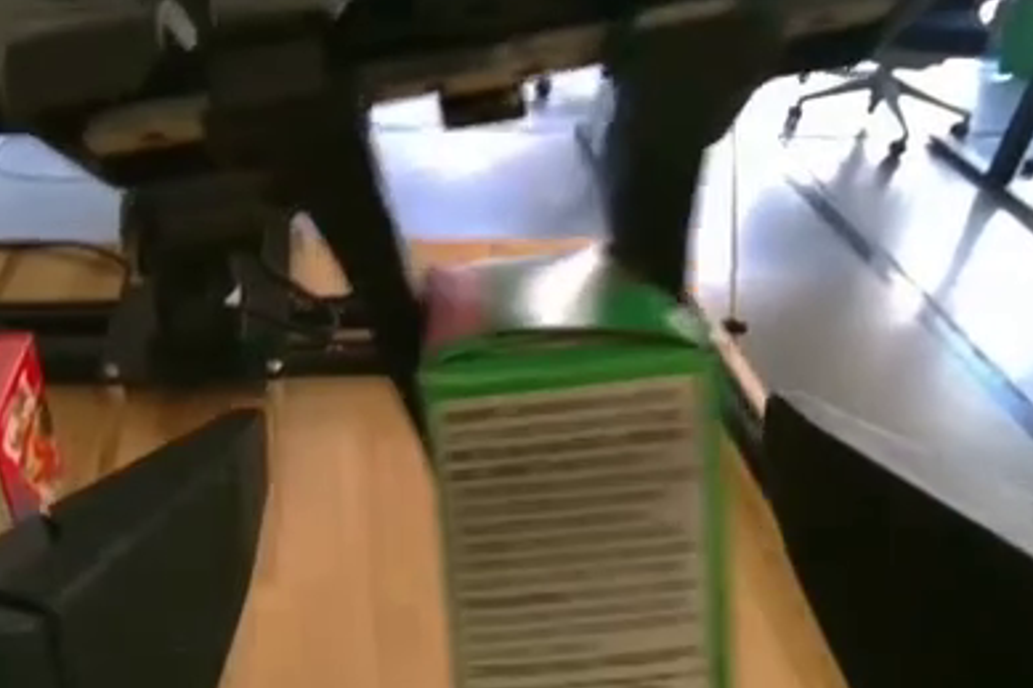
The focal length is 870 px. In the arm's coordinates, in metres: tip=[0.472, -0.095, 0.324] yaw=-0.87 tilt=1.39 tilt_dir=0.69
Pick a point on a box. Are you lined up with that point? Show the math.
Box: at (572, 365)
Spot straight below the gripper: (485, 651)
Gap right in the image ≈ 0.009 m
Gap up in the image ≈ 0.020 m
Image right, in the arm's axes = (cos(yaw), sin(yaw)) = (cos(-0.87), sin(-0.87)) = (0.645, -0.764)
Image up, in the arm's axes = (-sin(yaw), cos(yaw)) = (0.764, 0.645)
Move = gap right · image right + gap up · image up = 0.009 · (0.645, -0.764) + 0.020 · (0.764, 0.645) = (0.021, 0.006) m
Target = tip + move = (0.472, -0.095) + (0.021, 0.006) = (0.493, -0.089) m
Length of the move = √(0.021² + 0.006²) = 0.022 m
Lined up (within 0.02 m)? 0.022 ≥ 0.02, so no
